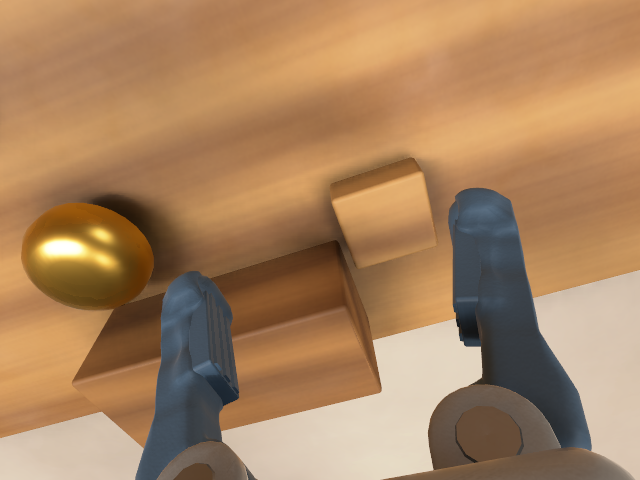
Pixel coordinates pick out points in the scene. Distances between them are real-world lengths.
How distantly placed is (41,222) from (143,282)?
0.05m

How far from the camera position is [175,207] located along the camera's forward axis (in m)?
0.18

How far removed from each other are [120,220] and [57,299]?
45 millimetres

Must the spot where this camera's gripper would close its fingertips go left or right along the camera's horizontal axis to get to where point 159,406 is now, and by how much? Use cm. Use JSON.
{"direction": "left", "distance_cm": 3.9}

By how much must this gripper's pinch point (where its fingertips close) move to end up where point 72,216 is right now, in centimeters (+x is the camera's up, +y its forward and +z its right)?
(1.5, 3.4, -10.3)

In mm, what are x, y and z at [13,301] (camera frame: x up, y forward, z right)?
(-33, 210, -165)

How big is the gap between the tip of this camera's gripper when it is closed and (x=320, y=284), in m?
0.05

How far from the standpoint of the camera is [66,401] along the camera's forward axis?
0.26 m

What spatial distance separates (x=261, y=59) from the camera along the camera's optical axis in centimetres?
14.9

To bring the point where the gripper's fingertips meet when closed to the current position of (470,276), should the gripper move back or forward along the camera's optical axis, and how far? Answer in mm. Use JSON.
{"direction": "back", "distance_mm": 37}

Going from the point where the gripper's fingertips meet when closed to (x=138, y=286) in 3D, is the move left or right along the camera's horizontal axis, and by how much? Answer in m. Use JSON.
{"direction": "left", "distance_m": 0.084}

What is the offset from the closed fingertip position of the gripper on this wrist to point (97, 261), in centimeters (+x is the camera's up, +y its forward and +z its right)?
(-0.3, 3.5, -9.4)

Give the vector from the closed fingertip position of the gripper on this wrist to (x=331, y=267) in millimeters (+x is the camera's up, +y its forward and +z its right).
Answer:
(-7, 54, 2)

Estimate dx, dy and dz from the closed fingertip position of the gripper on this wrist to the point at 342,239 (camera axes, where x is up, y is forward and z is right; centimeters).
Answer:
(0.6, 7.3, 0.8)

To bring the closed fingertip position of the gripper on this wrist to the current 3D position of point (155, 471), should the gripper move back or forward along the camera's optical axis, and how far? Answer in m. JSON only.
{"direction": "back", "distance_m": 0.049}

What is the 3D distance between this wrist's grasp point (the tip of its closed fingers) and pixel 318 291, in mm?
47

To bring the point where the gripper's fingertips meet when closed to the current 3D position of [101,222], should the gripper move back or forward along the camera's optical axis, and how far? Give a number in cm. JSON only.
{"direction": "forward", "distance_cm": 3.6}

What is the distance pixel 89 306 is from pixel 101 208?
0.04 m

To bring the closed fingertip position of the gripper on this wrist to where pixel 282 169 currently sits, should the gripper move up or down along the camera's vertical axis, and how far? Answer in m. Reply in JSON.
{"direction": "up", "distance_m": 0.037}

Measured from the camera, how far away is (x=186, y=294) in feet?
0.37
